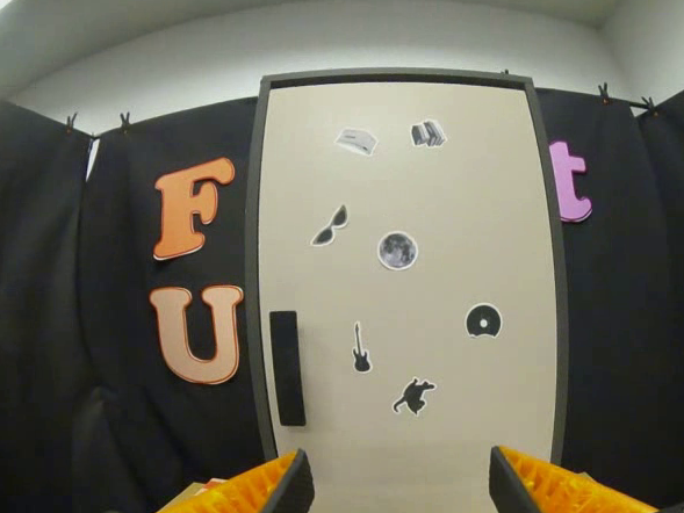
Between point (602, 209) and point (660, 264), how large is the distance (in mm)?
257

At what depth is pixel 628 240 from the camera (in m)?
0.837

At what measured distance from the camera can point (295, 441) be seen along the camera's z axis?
0.332 m

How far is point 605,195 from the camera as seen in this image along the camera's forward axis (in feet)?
2.870

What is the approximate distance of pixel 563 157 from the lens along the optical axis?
2.949ft

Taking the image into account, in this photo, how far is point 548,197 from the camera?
1.152 feet

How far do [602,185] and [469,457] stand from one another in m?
0.957

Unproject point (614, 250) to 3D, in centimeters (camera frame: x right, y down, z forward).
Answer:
(73.0, -4.1, 84.1)

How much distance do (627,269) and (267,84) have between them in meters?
0.993

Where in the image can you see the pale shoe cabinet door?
(446, 468)

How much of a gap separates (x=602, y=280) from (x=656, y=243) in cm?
24.4

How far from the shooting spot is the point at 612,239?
33.37 inches

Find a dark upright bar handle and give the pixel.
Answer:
(287, 368)

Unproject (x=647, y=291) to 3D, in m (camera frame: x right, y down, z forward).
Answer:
(0.834, 0.088, 0.799)

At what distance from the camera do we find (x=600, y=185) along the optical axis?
88.2 cm

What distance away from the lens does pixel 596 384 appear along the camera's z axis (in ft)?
2.590
